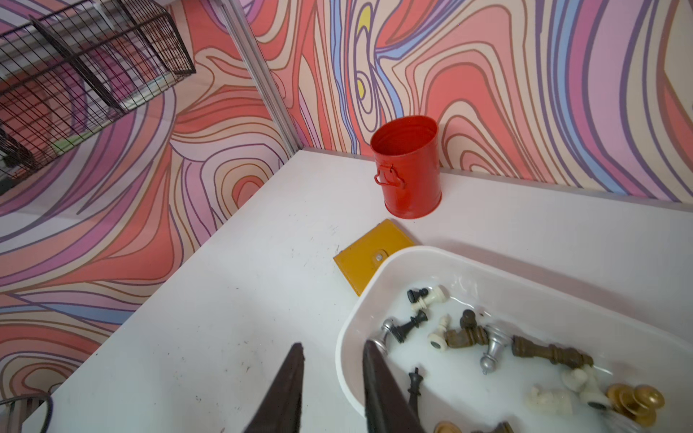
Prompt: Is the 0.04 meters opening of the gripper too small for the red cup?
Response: Yes

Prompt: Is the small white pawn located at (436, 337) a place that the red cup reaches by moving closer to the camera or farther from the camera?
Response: Closer

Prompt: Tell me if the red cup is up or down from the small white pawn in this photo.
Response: Up

